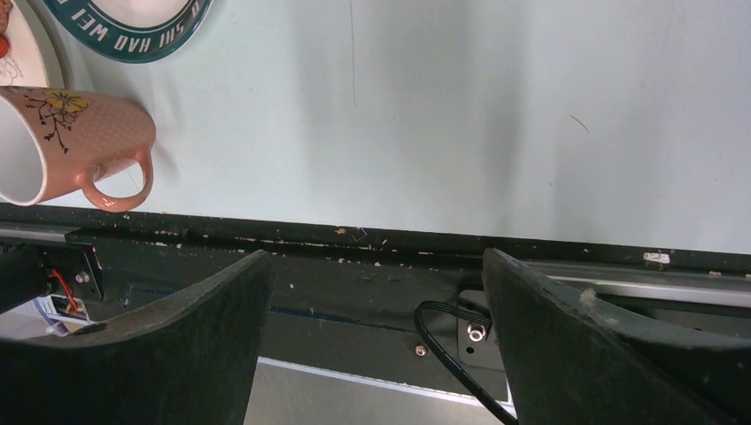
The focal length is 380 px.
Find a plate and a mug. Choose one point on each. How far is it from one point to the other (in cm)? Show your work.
Plate: pixel (134, 31), depth: about 30.1 cm
Mug: pixel (76, 135), depth: about 26.8 cm
Difference across the image: about 9.2 cm
Depth difference = 30.1 - 26.8 = 3.3 cm
Distance = sqrt(difference across the image^2 + depth difference^2) = sqrt(9.2^2 + 3.3^2) = 9.8 cm
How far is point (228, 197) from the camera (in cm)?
34.3
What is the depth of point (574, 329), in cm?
8.1
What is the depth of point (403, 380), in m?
0.338
